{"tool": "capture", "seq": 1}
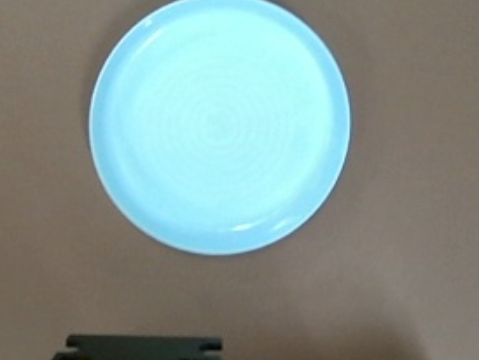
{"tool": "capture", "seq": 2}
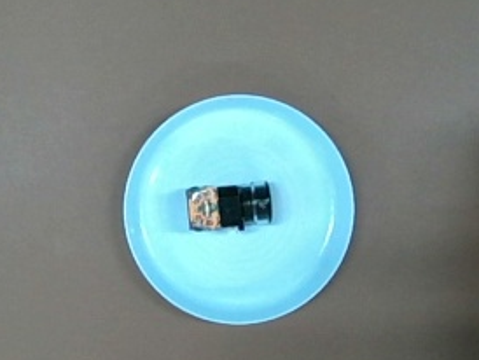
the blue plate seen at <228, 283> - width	18.6 centimetres
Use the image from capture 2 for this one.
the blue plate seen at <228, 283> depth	56.7 centimetres
